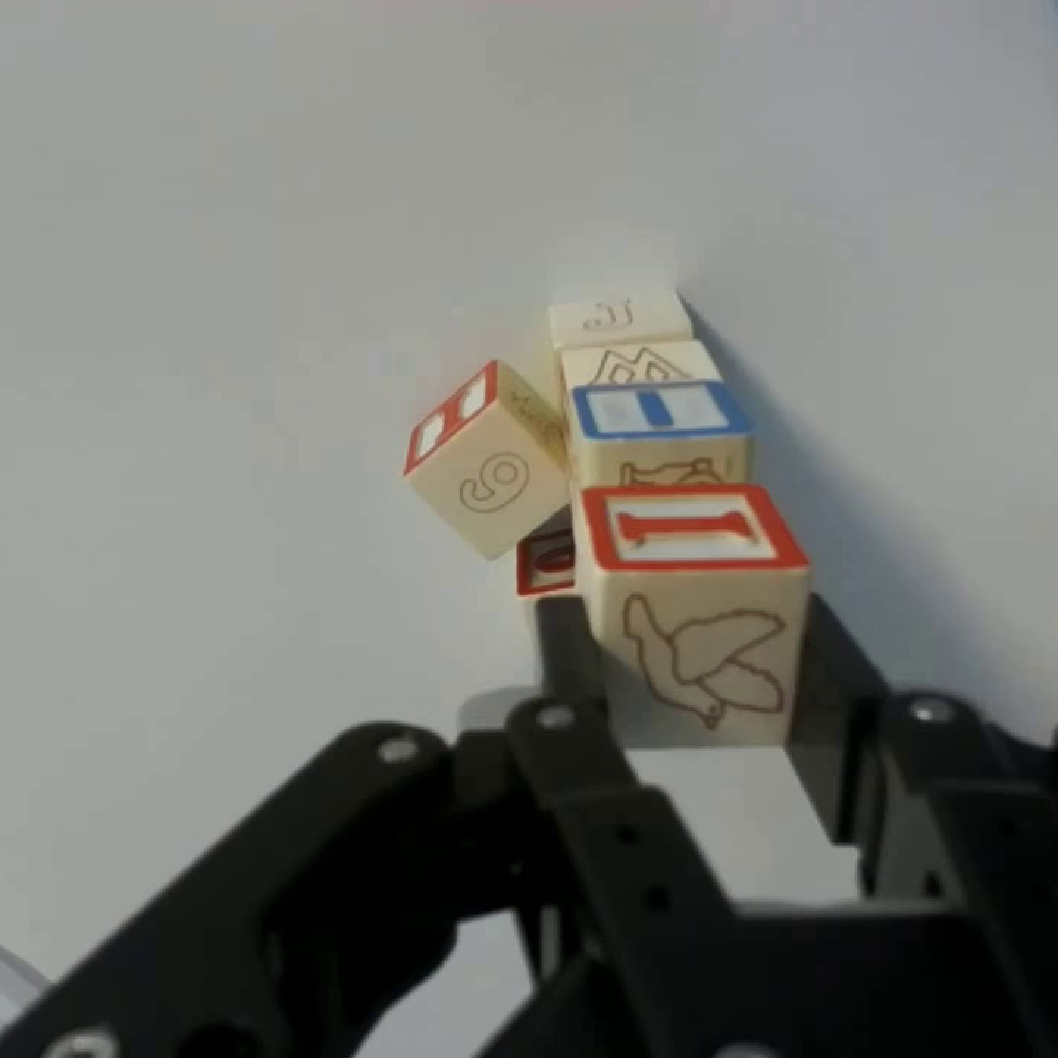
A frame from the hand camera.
**Question:** Please tell me the depth of the small pale wooden cube at [701, 625] as seen from the camera. A rough figure will do.
**Answer:** 15 cm or so.

**Question:** Give me the width of the small pale wooden cube at [701, 625], please. A rough figure will do.
**Answer:** My estimate is 3 cm.

